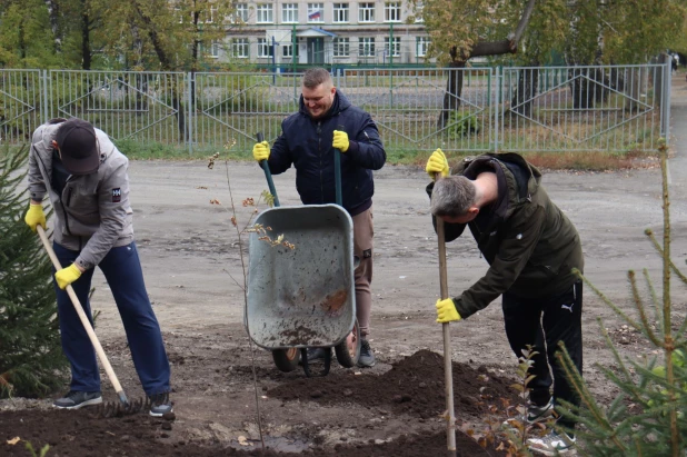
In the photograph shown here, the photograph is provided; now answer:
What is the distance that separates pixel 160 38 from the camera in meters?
23.3

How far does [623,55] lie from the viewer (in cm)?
2492

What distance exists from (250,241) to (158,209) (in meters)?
7.94

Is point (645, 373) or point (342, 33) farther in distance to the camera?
point (342, 33)

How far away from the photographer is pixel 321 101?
6.04 m

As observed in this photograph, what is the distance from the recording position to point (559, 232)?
4.78 m

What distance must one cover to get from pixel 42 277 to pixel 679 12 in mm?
21632

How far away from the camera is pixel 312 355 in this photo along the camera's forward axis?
6477mm

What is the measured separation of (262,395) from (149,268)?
15.5ft

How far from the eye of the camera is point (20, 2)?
28141mm

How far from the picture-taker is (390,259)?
10.6 meters

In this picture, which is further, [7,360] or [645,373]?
[7,360]

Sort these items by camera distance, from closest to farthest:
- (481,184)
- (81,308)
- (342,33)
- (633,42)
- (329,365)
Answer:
(481,184), (81,308), (329,365), (633,42), (342,33)

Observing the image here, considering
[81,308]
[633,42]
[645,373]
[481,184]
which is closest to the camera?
[645,373]

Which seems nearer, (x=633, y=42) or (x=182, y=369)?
(x=182, y=369)

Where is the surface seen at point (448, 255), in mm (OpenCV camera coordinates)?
(1185, 301, 10805)

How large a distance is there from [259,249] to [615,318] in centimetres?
327

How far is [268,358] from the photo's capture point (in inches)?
265

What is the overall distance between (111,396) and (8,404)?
59 cm

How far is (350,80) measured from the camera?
20453 mm

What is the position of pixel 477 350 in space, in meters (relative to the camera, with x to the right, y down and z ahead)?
(0.96, 0.88, 6.89)

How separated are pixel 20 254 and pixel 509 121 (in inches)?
595

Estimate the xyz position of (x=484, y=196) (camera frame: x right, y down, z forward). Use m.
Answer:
(0.63, -0.14, 4.30)
